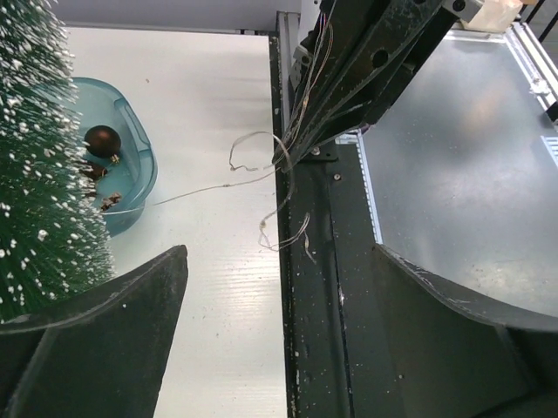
Give me the side offset to the brown ball near (103, 141), measured from the fingertips.
From here, 0.250 metres left.

